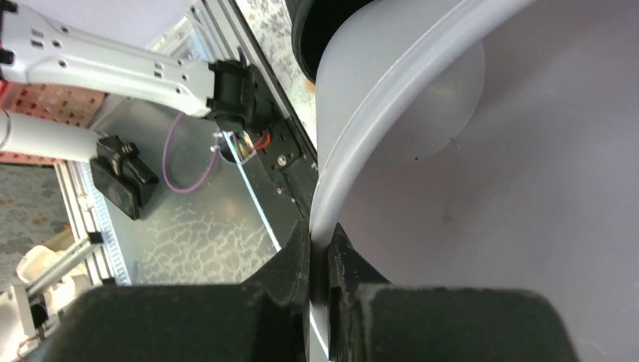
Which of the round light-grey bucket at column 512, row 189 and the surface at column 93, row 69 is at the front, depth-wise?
the round light-grey bucket at column 512, row 189
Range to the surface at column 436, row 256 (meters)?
0.187 m
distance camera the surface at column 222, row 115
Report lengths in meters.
0.430 m
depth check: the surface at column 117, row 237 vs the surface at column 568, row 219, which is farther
the surface at column 117, row 237
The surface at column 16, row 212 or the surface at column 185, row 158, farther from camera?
the surface at column 16, row 212
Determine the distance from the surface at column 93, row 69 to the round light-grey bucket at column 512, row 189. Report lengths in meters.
0.397 m
